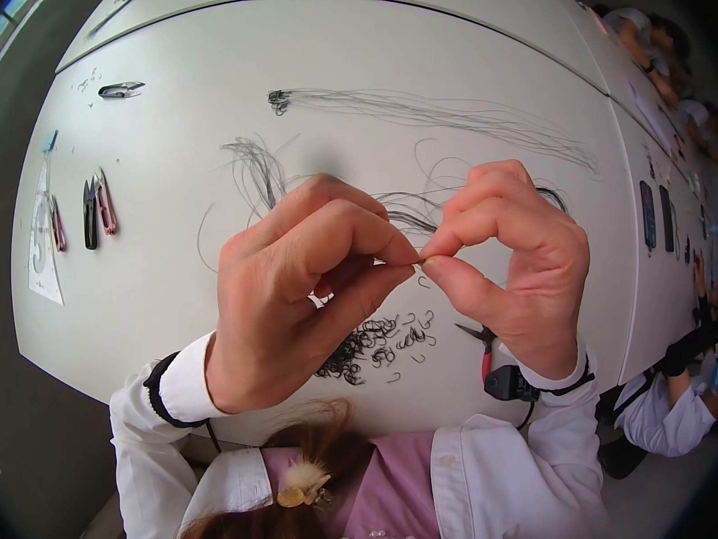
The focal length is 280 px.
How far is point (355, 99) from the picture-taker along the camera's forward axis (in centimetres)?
25.4

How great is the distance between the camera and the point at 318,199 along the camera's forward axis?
10.1 cm

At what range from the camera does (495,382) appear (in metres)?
0.220

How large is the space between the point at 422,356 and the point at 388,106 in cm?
26.6

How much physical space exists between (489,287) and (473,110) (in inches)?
10.68

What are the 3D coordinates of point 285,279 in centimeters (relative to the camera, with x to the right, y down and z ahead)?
(-2.3, 0.3, 8.5)

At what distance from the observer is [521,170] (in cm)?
12.5

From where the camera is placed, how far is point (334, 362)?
0.843ft

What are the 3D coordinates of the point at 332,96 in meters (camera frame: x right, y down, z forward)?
(-0.026, -0.183, 0.251)

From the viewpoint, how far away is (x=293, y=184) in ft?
0.826

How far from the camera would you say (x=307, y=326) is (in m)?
0.106

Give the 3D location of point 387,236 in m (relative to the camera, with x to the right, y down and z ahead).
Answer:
(0.011, -0.012, 0.102)

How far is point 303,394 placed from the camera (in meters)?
0.256

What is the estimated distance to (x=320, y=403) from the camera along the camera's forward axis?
25.8 centimetres

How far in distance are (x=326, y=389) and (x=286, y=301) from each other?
203mm
